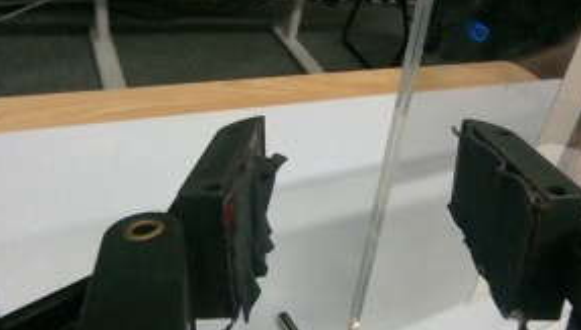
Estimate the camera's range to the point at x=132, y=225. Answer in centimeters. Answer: 6.9 cm
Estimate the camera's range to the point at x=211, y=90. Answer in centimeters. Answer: 43.4 cm
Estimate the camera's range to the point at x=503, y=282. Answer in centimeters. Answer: 7.9 cm
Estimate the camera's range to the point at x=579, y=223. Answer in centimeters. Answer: 6.9 cm
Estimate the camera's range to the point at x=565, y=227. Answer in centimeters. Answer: 6.9 cm
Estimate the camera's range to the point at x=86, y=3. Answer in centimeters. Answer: 187.4 cm
